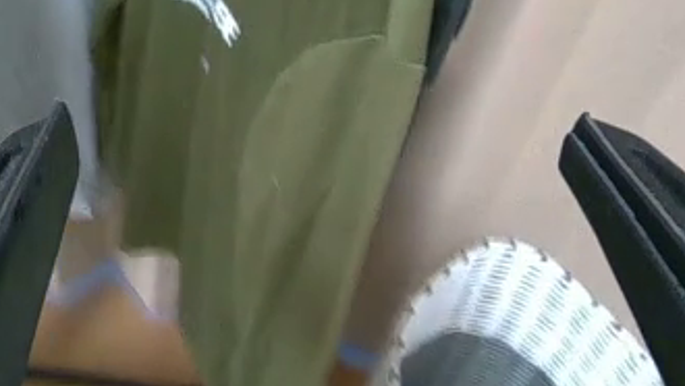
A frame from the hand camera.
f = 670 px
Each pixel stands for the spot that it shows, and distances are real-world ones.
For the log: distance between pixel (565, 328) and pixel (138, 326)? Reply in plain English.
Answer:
Just about 644 millimeters.
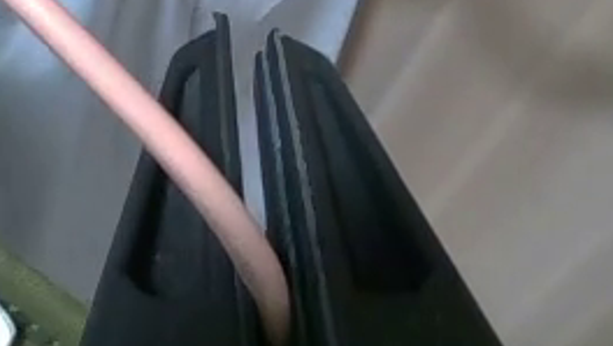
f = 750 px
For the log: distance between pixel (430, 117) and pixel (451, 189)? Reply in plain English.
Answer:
Just about 90 millimeters.
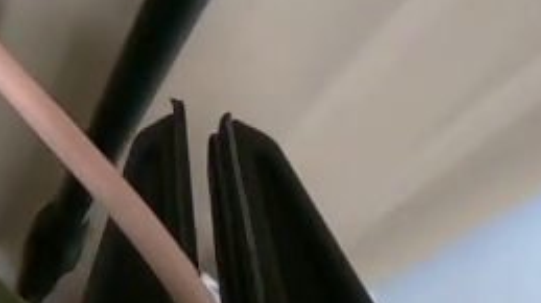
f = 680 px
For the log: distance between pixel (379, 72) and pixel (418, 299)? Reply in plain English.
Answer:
Just about 529 millimeters.
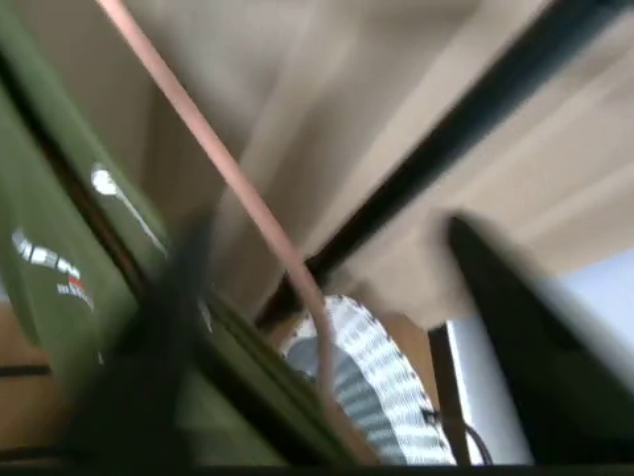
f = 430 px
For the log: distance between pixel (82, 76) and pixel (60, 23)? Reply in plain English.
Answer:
Just about 73 millimeters.
